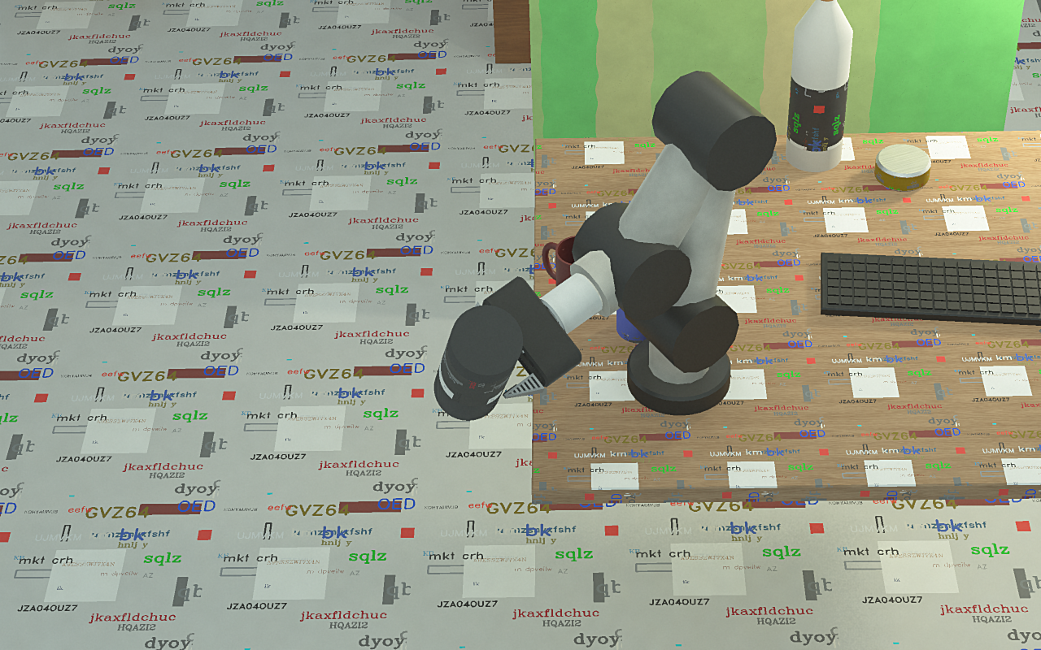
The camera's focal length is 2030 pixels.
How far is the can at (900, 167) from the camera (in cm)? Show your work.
Physical span ≈ 8.4 cm
Opposite edges: (875, 164), (929, 171)
Span in the image = √((929 − 875)² + (171 − 164)²) = 54 px
Depth = focal length × physical span ÷ span in the image = 2030 × 8.4 ÷ 54 = 315.8 cm
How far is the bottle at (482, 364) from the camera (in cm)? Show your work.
Physical span ≈ 8.5 cm
Opposite edges: (445, 348), (509, 377)
Span in the image = √((509 − 445)² + (377 − 348)²) = 70 px
Depth = focal length × physical span ÷ span in the image = 2030 × 8.5 ÷ 70 = 246.5 cm
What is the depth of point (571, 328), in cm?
261.4
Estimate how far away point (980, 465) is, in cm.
269.2
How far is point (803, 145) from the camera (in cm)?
315.9
